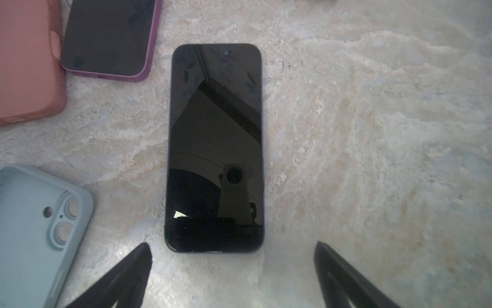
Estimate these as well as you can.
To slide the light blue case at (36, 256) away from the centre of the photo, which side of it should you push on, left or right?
right

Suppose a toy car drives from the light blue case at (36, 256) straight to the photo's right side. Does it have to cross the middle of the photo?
yes

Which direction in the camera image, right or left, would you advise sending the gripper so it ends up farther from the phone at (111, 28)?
right

